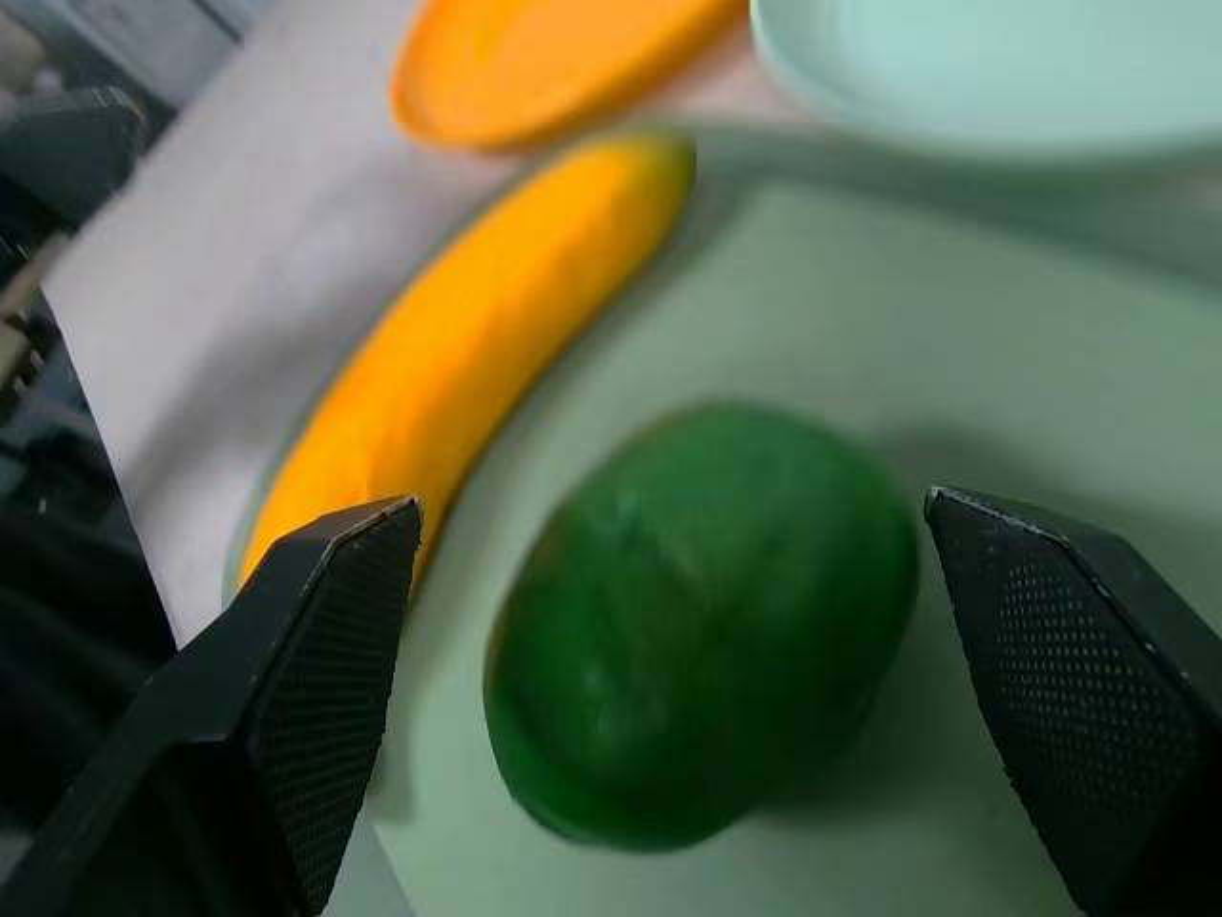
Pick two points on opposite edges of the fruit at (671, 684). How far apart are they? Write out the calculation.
Real size ≈ 6.0 cm
Edge pixels: (593, 842), (804, 420)
Apparent size = sqrt((804 - 593)^2 + (842 - 420)^2) = 472 px
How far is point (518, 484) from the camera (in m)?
0.185
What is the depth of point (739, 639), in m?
0.087
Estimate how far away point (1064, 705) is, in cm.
7.2
